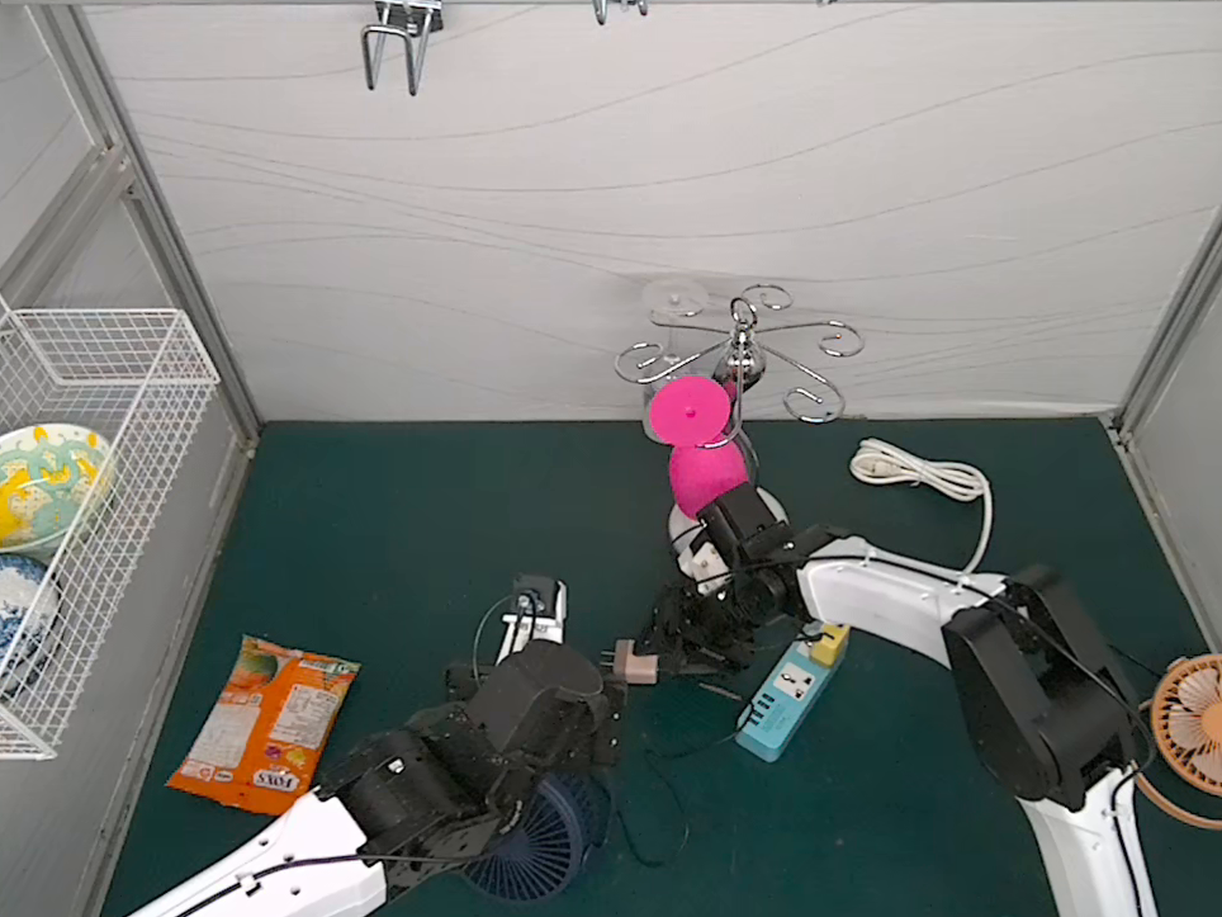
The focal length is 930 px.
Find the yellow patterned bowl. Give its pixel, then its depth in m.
(20, 490), 0.716 m
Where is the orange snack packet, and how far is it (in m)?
(273, 717), 0.935 m
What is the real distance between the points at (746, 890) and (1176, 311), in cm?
85.3
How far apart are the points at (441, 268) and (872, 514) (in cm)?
60.1
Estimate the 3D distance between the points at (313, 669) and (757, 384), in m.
0.55
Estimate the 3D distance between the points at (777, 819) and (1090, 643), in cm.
40.7
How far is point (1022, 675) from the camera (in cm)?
58.3
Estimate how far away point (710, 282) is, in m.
0.98
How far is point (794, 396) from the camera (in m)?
0.85
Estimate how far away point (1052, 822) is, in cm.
60.4
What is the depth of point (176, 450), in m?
0.76
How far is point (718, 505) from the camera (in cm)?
85.6
